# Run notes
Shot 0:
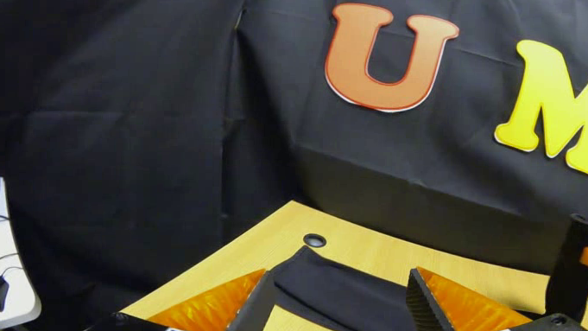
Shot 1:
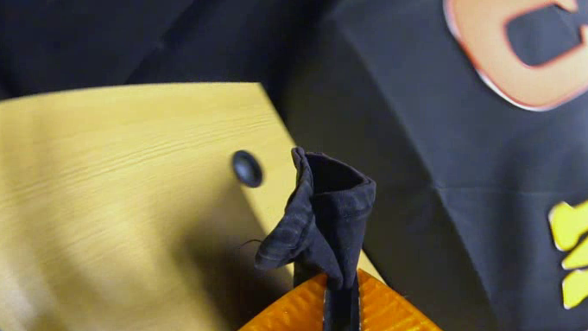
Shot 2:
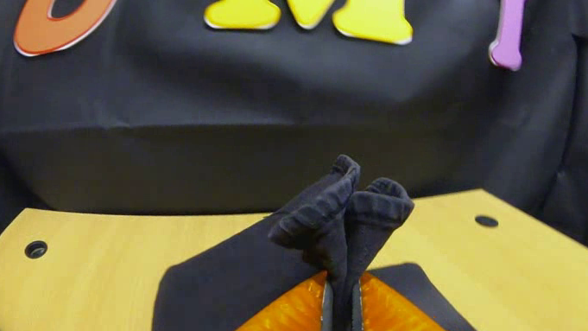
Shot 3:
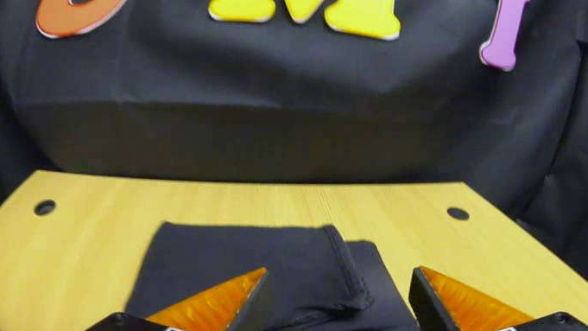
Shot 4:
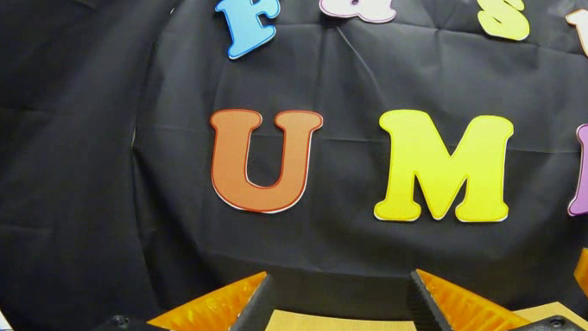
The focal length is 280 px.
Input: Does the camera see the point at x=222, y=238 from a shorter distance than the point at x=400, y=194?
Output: No
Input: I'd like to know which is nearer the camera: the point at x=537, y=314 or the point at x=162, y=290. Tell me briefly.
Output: That's the point at x=537, y=314.
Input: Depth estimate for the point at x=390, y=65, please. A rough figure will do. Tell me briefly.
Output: 64 cm, roughly.
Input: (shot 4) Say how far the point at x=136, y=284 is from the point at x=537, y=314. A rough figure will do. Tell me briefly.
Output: About 125 cm.
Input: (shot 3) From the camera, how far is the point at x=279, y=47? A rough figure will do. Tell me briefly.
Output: 44 cm, roughly.
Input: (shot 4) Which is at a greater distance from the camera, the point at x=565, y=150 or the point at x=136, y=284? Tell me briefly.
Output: It would be the point at x=136, y=284.
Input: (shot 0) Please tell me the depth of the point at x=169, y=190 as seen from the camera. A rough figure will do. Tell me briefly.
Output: Approximately 75 cm.
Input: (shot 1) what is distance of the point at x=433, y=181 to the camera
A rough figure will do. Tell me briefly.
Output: Approximately 38 cm.
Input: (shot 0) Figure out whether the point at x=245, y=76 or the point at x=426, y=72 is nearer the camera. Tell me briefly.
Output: The closer one is the point at x=426, y=72.
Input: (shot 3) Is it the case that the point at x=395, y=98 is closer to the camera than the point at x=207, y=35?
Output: No
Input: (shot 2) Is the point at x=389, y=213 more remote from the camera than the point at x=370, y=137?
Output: No
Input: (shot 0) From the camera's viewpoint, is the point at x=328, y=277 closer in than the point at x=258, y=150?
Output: Yes
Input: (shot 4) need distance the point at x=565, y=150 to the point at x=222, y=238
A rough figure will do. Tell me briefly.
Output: About 101 cm, straight-line.
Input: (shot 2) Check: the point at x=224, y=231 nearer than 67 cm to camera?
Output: Yes
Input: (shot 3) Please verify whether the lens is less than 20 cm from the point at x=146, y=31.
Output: No
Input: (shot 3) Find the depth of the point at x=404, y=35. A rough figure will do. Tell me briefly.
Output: Its depth is about 45 cm.
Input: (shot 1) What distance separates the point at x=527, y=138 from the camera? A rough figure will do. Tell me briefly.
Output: 31 cm.
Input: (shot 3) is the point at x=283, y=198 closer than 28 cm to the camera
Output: No
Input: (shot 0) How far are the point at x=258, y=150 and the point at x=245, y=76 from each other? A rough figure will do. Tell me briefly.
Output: Somewhere around 25 cm.
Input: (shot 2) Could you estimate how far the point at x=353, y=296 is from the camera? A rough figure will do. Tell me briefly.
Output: Estimated at 11 cm.
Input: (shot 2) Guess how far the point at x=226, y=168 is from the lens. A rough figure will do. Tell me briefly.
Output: Its depth is about 46 cm.
